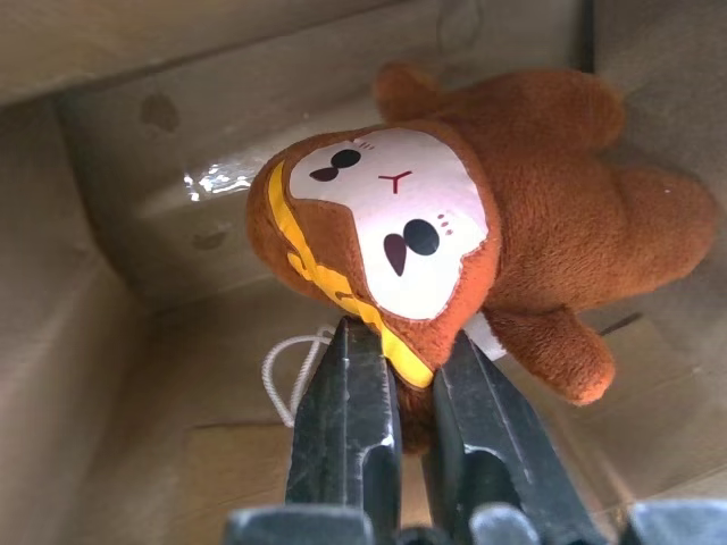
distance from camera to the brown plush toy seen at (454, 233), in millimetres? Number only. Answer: 83
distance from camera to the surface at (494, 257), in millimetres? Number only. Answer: 88
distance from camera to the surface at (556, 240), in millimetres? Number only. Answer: 104
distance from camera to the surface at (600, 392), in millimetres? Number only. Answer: 106
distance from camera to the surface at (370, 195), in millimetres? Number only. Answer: 89
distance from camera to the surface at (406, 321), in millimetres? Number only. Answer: 78
